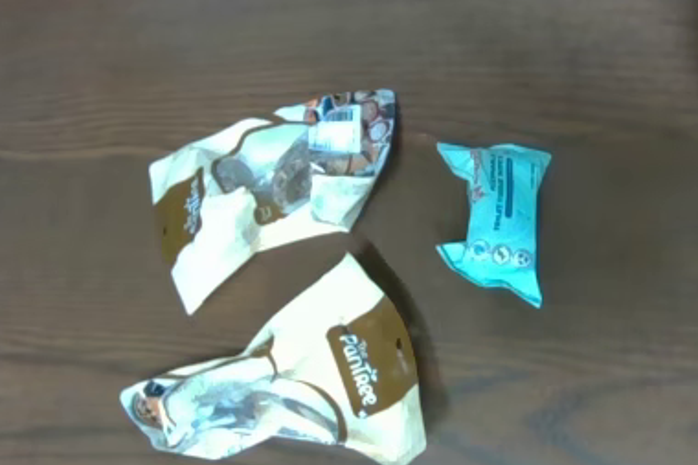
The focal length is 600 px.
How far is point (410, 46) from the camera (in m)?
0.510
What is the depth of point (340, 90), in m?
0.512
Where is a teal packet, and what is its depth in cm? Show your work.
Location: (495, 258)
Opposite edges: (485, 288), (494, 145)
Size in pixels = sqrt((494 - 485)^2 + (288 - 145)^2) = 143 px
Actual size: about 10.6 cm
Distance from the camera = focal length * actual size / size in pixels = 600 * 10.6 / 143 = 44.5 cm
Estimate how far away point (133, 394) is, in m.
0.451
